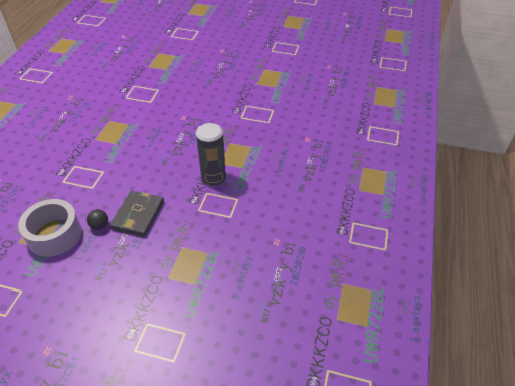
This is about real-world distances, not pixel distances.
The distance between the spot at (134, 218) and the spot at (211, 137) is 21.8 cm.
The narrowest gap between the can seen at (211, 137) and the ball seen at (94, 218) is 20.4 cm.
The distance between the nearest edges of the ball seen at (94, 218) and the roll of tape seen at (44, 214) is 1.3 cm.
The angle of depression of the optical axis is 48 degrees.
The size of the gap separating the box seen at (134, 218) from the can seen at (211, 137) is 9.1 cm.
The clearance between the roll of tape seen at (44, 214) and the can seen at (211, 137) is 25.5 cm.
